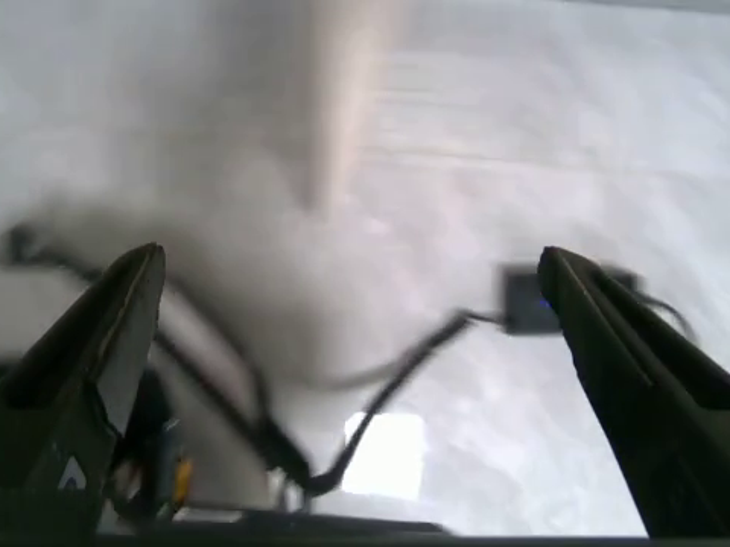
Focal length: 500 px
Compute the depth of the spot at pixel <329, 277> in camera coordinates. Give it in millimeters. 775
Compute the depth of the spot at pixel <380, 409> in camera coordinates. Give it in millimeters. 764
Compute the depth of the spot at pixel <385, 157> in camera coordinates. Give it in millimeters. 800
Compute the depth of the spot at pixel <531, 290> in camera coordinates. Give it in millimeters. 798
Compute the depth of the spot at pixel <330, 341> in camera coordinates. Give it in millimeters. 766
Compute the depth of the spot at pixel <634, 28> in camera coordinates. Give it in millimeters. 871
